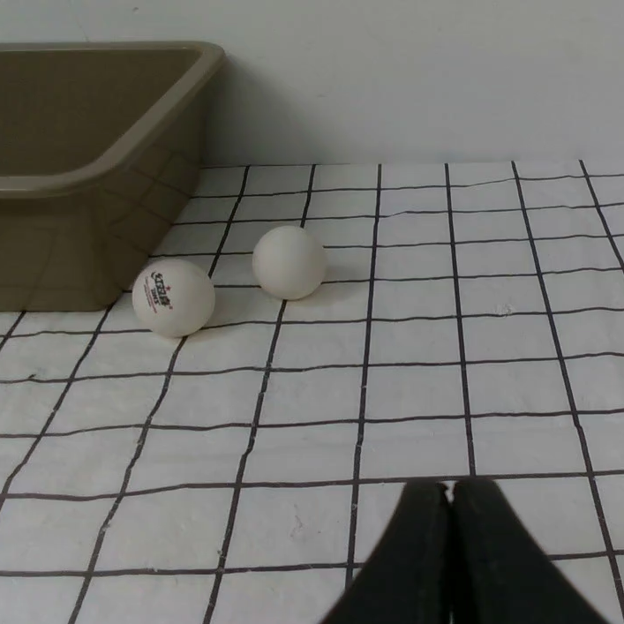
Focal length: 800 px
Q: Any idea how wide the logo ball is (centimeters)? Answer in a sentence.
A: I'd say 4.0 centimeters.
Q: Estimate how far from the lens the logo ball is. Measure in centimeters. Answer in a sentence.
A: It's about 39.8 centimeters away.
